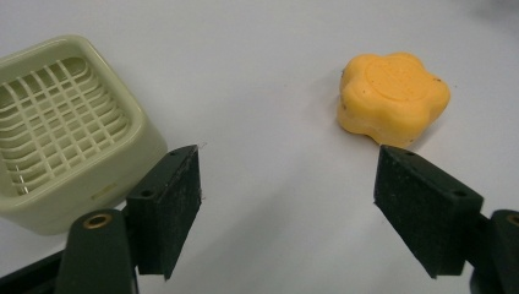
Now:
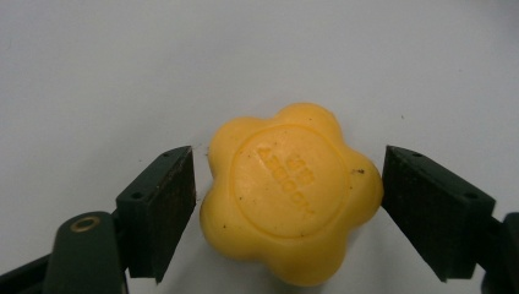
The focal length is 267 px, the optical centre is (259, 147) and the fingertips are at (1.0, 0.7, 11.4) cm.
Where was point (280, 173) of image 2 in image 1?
[393, 75]
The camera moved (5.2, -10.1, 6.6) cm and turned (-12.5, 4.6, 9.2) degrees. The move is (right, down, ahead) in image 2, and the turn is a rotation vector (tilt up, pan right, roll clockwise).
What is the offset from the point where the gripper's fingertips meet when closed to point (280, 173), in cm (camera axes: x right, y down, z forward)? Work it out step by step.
Same point in image 1: (393, 75)
Lens distortion: small
Corrected for the turn = (393, 75) rotated by (12.5, -4.6, -9.2) degrees = (360, -9)
Disparity in y = -9 - 173 = -182 px
Pixels from centre = -9 - 147 = -156 px
Depth = (focal length * move down - pixels from centre * move ahead) / disparity = (267 * (-10.1) - (-156) * 6.6) / (-182) = (-2696.7 - (-1029.6)) / (-182) = -1667.1 / (-182) = 9.2 cm
Right of the camera = (x - centre x) * depth / focal length = (280 - 259) * 9.2 / 267 = 0.7 cm
Down from the camera = (y - centre y) * depth / focal length = (173 - 147) * 9.2 / 267 = 0.9 cm
From the fingertips = (right, down, depth) - fingertips = (0.7, 0.9, 9.2) - (1.0, 0.7, 11.4) = (-0.3, 0.2, -2.2) cm
Between the fingers? yes
